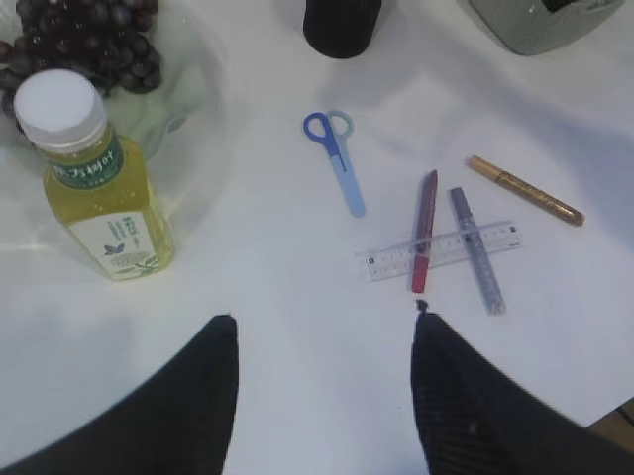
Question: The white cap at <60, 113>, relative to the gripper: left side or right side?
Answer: My answer: left.

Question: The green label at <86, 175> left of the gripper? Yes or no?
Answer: yes

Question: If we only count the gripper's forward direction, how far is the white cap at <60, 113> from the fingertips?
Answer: 14.7cm forward.

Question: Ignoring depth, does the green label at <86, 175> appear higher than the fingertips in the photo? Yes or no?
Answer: Yes.

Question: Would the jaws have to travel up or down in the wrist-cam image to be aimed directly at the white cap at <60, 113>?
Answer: Needs to go up.

